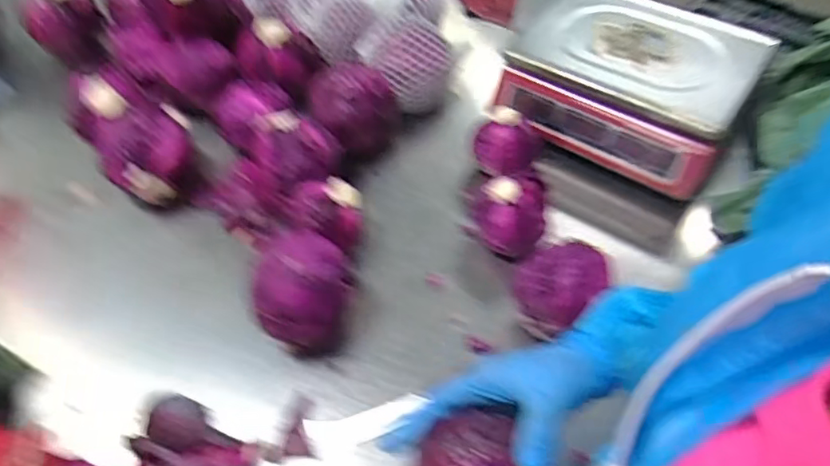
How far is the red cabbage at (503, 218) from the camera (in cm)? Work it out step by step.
Endpoints: (507, 176), (507, 259)
Real size ~ 10.1 cm
Size in pixels = 259 - 176 = 83 px
Focal length ~ 590 px
Depth = focal length * real size / size in pixels = 590 * 10.1 / 83 = 71.8 cm
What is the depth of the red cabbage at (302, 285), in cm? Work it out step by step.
Endpoints: (302, 229), (302, 356)
Real size ~ 13.4 cm
Size in pixels = 356 - 229 = 127 px
Depth = focal length * real size / size in pixels = 590 * 13.4 / 127 = 62.3 cm
